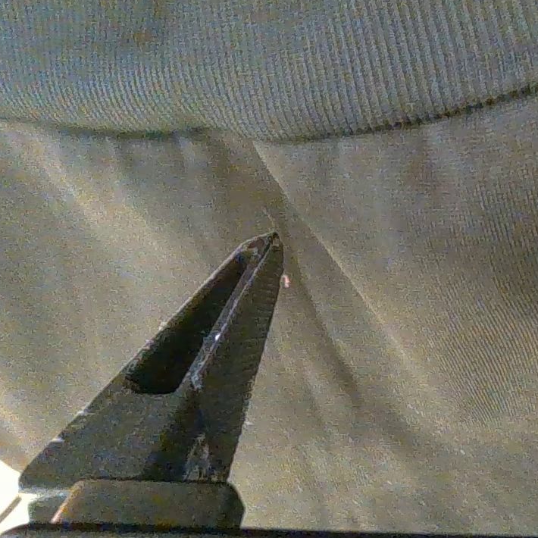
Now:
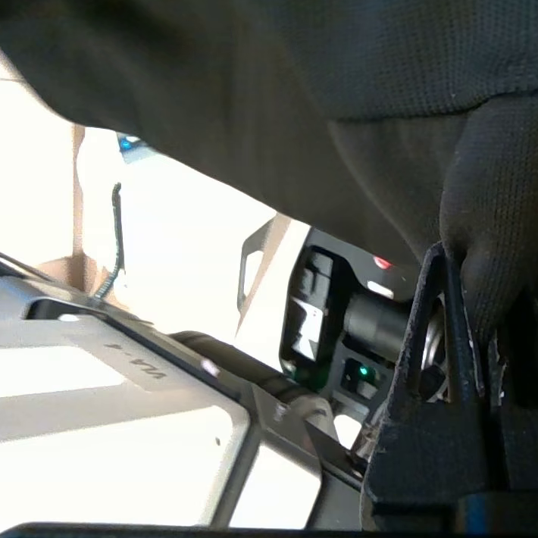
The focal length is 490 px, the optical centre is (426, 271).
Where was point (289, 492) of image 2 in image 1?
out of view
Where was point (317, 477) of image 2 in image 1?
out of view
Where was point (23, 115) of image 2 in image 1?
out of view
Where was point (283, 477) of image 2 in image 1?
out of view
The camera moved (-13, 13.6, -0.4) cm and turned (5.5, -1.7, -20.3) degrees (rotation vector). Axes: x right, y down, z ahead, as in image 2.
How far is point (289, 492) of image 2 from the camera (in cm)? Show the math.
Same point in image 1: out of view, so can't triangulate
Depth ≈ 32.1 cm
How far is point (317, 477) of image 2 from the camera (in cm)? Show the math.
Same point in image 1: out of view, so can't triangulate
Depth ≈ 31.9 cm
